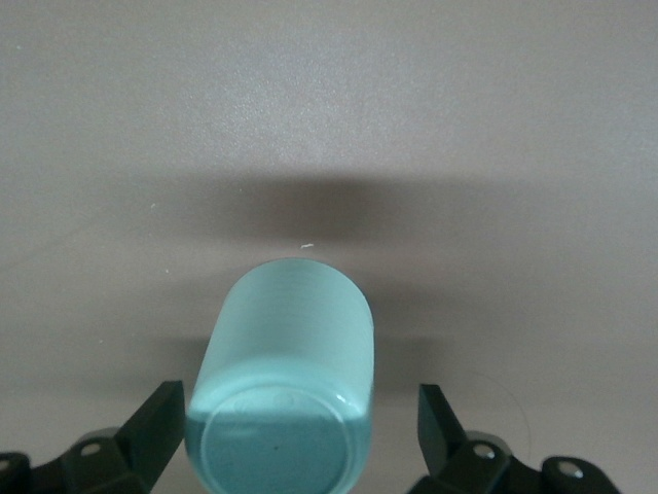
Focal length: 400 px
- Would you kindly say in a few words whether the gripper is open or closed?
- It is open
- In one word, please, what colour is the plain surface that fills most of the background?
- Grey
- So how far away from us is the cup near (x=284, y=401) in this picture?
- 11.7 cm
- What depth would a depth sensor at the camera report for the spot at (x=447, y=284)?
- 19.5 cm
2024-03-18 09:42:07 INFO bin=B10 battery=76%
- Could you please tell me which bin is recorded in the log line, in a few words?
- Bin B10
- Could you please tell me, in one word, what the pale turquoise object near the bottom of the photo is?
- Cup
